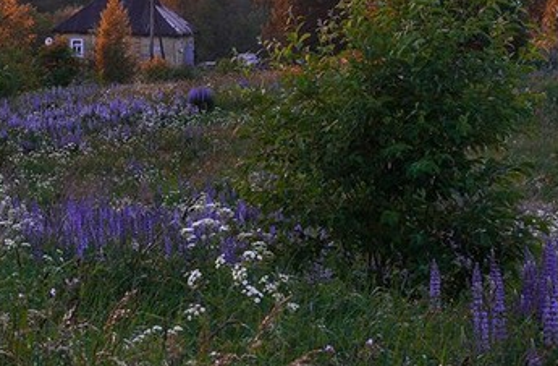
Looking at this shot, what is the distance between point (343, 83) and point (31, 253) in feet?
7.89

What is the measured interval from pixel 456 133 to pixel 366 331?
91.1 inches

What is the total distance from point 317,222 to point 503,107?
148cm

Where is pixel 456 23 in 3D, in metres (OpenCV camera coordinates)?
(1.21, -1.09, 9.37)

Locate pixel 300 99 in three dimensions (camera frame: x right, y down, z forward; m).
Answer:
(0.15, -0.59, 9.69)

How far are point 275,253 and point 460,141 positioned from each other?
1.47 meters

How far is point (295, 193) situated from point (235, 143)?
15.8 metres

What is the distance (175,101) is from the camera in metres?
30.9

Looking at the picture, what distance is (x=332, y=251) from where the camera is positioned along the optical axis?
31.8ft

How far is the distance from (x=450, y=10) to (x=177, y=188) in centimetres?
562

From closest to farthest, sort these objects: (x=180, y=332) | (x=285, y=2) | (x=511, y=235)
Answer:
1. (x=180, y=332)
2. (x=511, y=235)
3. (x=285, y=2)

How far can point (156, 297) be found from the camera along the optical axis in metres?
8.35

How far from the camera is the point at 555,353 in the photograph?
6890mm

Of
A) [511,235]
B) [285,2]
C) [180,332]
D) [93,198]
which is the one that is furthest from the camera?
[285,2]

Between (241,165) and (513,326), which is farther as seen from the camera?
(241,165)

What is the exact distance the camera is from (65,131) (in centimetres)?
2719

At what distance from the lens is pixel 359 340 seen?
22.2ft

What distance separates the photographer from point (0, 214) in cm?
1028

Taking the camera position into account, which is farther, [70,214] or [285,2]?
[285,2]

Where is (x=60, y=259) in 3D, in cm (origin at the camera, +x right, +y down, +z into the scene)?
(-140, 50, 873)

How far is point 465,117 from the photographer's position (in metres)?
8.90

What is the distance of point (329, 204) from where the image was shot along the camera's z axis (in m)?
9.48

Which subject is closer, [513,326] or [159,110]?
[513,326]
